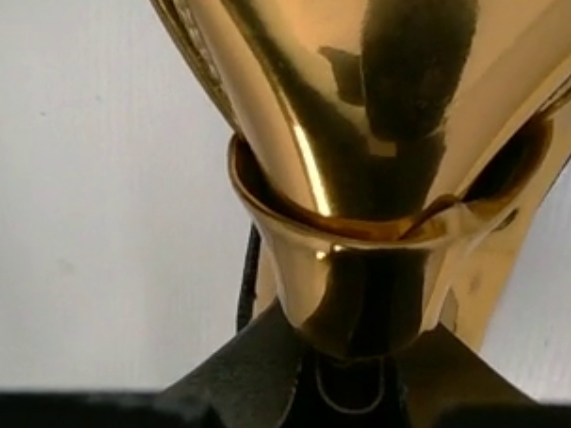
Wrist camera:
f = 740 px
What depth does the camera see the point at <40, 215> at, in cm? 32.9 cm.
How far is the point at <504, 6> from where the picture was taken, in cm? 7.1 cm.
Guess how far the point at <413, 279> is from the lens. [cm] 8.4 cm.
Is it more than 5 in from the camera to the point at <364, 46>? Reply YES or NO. NO.
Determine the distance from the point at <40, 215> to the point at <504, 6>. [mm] 287 mm.
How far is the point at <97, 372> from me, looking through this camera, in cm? 36.7 cm.
